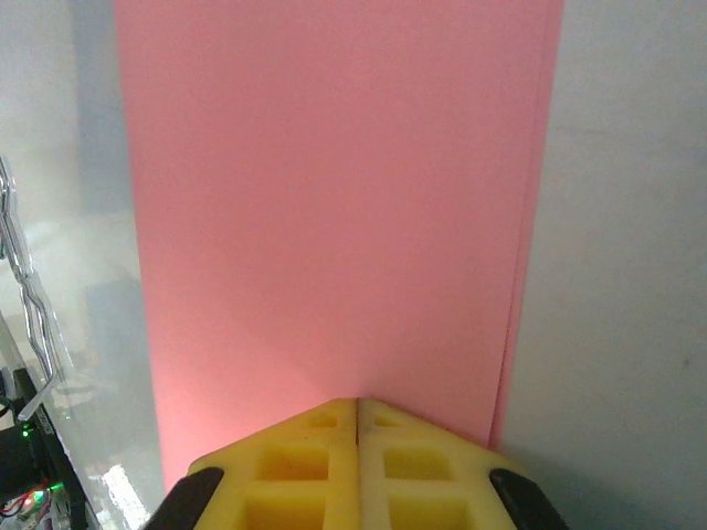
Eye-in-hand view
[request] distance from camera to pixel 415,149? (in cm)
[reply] ~7 centimetres
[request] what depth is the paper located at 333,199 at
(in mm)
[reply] ~90 millimetres
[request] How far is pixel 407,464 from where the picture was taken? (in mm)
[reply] ~73 millimetres
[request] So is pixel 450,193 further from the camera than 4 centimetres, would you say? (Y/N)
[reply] Y
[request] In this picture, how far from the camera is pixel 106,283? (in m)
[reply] ~0.21 metres
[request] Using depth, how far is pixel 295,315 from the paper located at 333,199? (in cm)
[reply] ~3 centimetres
